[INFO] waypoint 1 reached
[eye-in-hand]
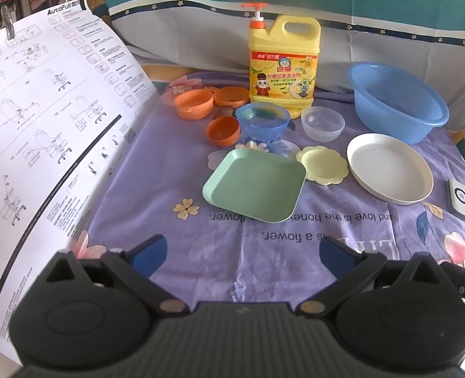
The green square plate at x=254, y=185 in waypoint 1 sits 38.6 centimeters from the camera.
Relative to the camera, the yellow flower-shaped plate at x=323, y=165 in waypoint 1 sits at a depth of 40.6 centimeters.
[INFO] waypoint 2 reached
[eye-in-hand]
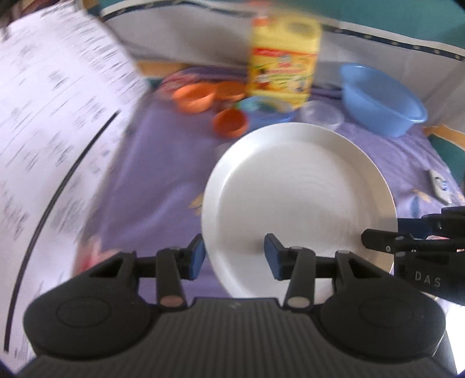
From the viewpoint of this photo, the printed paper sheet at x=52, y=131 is 28.4 centimeters away.
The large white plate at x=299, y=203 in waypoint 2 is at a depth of 17.9 centimeters.
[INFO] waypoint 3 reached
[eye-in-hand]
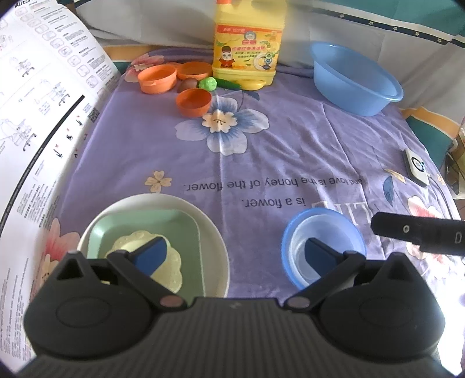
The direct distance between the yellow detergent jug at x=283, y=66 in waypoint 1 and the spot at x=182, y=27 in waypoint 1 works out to 31.3 centimeters.
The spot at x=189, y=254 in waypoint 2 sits 10.4 centimeters from the camera.
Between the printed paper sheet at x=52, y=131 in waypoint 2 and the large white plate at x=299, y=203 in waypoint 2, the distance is 42.2 centimeters.
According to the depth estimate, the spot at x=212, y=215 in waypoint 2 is 17.0 centimeters from the camera.
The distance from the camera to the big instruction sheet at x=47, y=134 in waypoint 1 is 35.8 centimeters.
